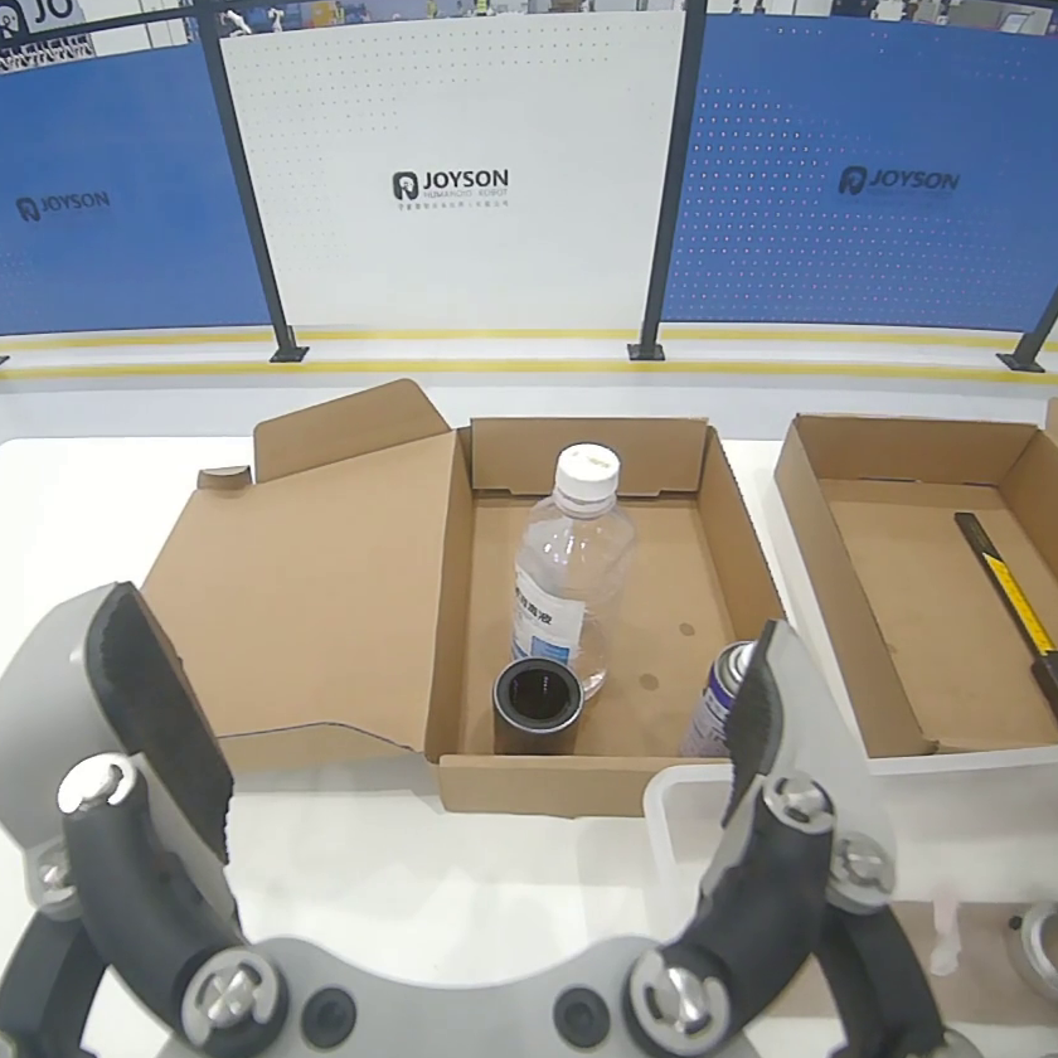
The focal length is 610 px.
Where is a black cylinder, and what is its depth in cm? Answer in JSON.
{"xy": [535, 705], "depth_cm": 35.1}
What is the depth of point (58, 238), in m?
2.293
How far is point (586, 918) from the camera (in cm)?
32.5
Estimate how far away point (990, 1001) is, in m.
0.279
